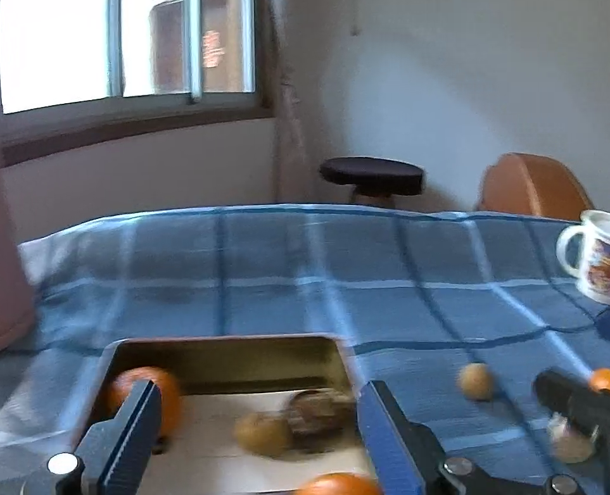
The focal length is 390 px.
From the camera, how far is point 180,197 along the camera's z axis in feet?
5.490

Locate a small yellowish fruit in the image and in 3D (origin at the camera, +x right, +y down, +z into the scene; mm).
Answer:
(263,432), at (-21, 101, 196)

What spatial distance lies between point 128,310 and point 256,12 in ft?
7.618

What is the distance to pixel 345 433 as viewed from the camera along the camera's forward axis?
0.212 metres

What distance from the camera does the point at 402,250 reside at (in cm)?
43.9

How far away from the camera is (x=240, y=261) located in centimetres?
39.8

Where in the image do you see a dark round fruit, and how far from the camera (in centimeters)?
[317, 413], 20.8 centimeters

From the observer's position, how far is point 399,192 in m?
2.140

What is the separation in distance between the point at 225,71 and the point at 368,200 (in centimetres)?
112.0

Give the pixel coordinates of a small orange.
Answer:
(609, 382)

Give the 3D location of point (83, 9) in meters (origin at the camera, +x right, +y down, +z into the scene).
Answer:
(-0.765, -0.912, 1.066)

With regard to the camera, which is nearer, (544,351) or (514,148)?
(544,351)

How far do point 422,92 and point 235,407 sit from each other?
2.522 m

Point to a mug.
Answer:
(602,255)

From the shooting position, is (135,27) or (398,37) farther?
(398,37)

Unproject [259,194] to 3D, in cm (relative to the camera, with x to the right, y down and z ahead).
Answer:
(-27.7, -33.2, 238.9)

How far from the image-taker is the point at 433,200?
255.7 cm

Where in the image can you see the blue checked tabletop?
(285,268)

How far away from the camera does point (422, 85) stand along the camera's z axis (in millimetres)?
2316

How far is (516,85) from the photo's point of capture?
207.1cm

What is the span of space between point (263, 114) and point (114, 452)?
238.6 centimetres

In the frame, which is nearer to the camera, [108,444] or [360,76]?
[108,444]

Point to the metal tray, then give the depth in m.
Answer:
(228,353), 0.239 m
